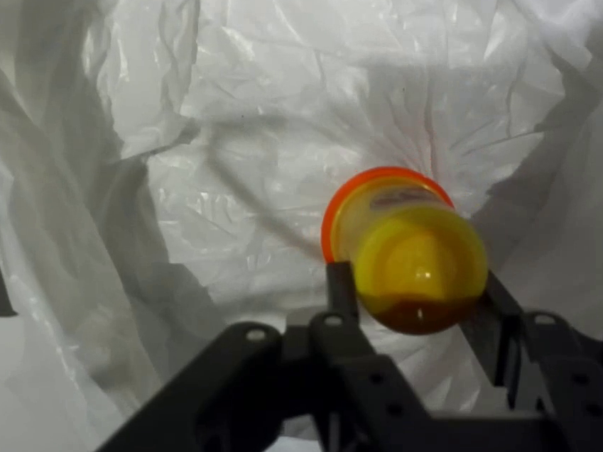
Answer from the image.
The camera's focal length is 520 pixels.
The spot at 47,333 has a depth from the camera of 6.7 inches.
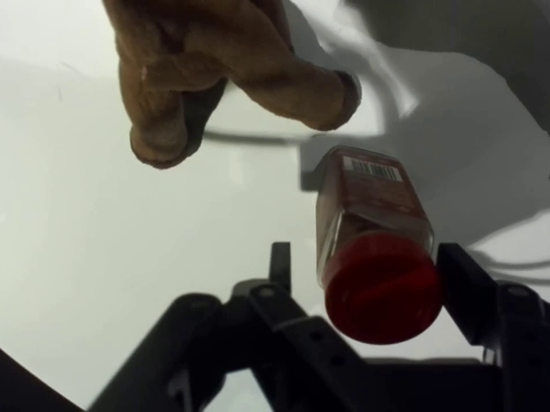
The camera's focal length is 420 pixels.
The spot at 281,325 has a depth from the camera of 3.9 inches.
